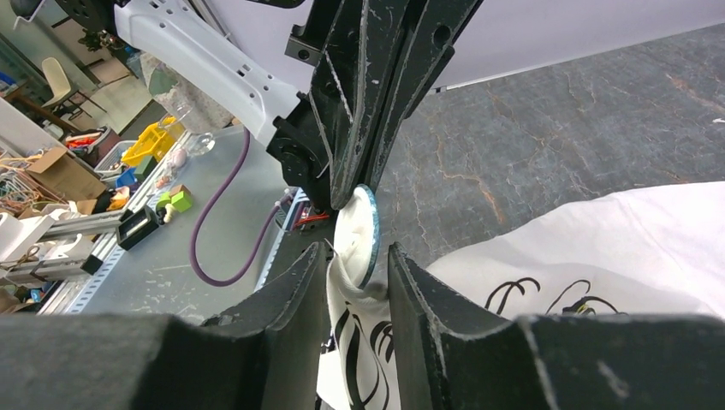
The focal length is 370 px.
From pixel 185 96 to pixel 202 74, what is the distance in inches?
17.40

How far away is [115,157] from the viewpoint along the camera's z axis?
2925 mm

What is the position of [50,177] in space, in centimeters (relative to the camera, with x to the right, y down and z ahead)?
(-213.8, -18.7, 249.6)

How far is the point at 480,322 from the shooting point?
0.235 feet

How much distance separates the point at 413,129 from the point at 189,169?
0.49 meters

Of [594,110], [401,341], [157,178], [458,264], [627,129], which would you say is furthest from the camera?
[157,178]

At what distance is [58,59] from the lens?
4337 mm

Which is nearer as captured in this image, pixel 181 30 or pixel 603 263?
pixel 603 263

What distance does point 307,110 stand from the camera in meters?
0.42

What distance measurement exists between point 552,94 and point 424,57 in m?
0.43

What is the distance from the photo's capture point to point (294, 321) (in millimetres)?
76

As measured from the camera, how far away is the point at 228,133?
2.694 feet

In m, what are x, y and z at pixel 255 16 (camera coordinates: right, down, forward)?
(-0.192, -0.338, 0.661)

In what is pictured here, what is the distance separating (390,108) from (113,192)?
2943 millimetres

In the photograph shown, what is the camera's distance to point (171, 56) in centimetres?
39.1

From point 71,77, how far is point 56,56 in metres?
0.25

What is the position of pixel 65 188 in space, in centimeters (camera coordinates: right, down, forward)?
(-207.1, -11.3, 254.3)

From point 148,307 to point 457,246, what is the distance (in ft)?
1.44

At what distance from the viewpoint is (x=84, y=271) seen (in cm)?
64.0

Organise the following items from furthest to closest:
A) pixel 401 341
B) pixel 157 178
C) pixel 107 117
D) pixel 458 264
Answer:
pixel 107 117 → pixel 157 178 → pixel 458 264 → pixel 401 341

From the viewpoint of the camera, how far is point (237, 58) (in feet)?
1.32

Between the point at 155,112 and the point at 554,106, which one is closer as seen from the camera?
the point at 554,106

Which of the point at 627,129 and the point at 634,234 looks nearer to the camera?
the point at 634,234
